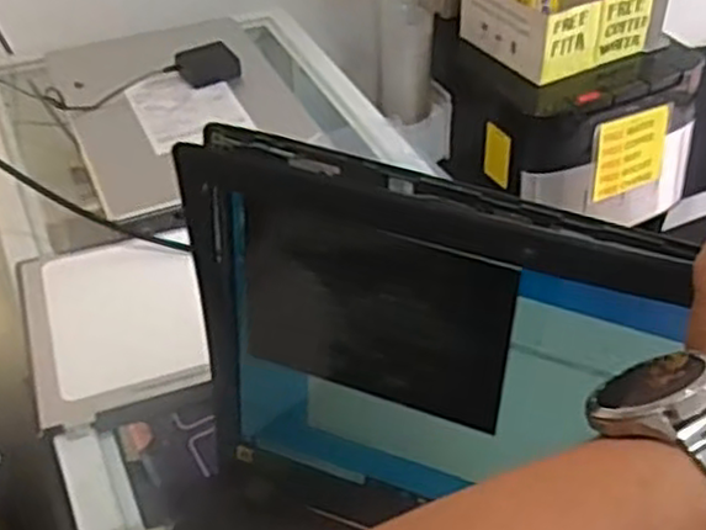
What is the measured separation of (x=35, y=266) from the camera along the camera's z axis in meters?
0.769

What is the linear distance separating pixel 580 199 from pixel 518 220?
2.532ft

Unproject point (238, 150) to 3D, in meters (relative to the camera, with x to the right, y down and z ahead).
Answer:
(-0.058, -0.059, 0.462)

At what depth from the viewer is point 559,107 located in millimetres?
1075

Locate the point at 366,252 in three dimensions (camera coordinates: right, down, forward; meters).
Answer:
(0.016, -0.011, 0.798)

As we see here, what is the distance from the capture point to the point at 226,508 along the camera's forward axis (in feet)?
1.853

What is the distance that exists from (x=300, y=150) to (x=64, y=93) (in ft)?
1.923

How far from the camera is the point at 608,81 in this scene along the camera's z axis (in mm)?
1129

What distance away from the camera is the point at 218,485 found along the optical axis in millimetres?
574

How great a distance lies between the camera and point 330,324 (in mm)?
780

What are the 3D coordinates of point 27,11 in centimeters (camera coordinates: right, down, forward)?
(-38.8, -30.6, 110.6)

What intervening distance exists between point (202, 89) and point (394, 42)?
27.4 cm

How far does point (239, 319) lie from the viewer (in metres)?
0.518

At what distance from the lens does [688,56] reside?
116.7cm

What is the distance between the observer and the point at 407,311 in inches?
30.08
